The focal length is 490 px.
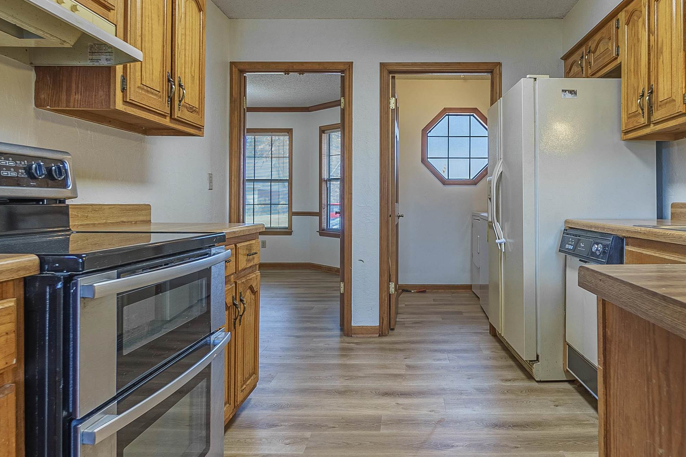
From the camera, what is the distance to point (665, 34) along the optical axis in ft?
6.54

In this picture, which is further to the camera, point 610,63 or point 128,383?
point 610,63

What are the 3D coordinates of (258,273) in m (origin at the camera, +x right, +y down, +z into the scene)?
(-0.40, 0.21, 2.53)

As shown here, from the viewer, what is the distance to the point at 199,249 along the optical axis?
1566 mm

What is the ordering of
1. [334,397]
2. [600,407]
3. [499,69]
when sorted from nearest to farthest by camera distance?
[600,407], [334,397], [499,69]

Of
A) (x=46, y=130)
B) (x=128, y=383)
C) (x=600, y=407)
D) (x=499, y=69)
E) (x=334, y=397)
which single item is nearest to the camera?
(x=600, y=407)

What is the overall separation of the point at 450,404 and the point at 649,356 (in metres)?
1.82

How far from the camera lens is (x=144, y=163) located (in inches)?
100.0

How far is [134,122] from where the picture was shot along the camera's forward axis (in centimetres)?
223

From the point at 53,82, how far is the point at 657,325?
1945 millimetres

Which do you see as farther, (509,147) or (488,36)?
(488,36)

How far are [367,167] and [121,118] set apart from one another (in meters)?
1.86

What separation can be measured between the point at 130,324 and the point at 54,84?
41.7 inches

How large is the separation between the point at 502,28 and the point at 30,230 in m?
3.18

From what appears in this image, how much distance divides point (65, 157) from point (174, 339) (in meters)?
0.78

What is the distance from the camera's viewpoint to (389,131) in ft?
11.8

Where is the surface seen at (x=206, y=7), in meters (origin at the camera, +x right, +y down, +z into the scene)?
(-0.82, -1.36, 3.07)

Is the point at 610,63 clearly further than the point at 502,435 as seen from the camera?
Yes

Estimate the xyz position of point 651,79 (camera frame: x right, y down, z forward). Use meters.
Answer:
(1.46, -0.71, 2.12)

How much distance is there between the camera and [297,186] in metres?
7.10

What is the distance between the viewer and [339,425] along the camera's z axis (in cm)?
218

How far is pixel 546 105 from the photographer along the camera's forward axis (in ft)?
8.18

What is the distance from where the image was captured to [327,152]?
22.2 ft
